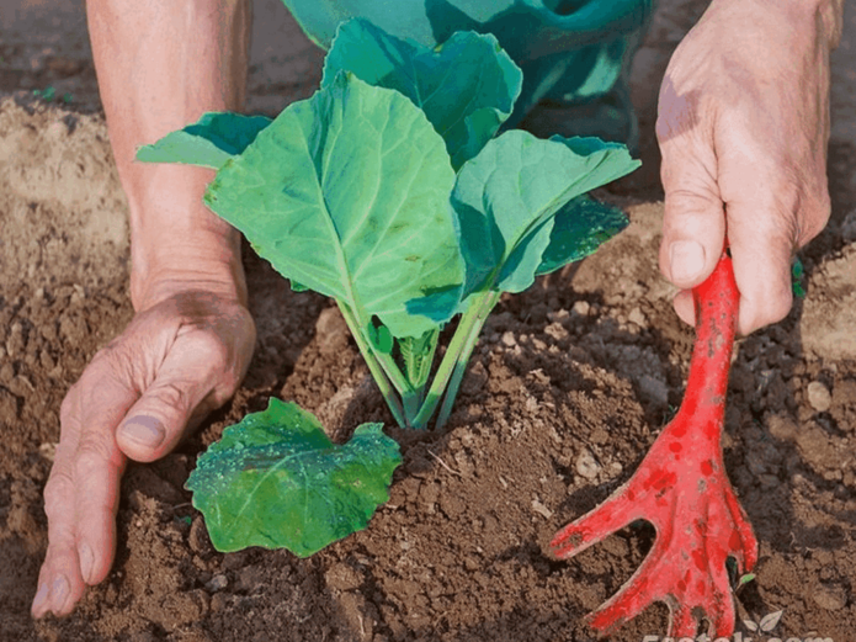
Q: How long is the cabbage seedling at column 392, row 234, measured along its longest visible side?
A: 28.6 cm.
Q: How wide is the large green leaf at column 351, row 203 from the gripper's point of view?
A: 12.4 cm.
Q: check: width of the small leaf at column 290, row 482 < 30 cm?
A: Yep.
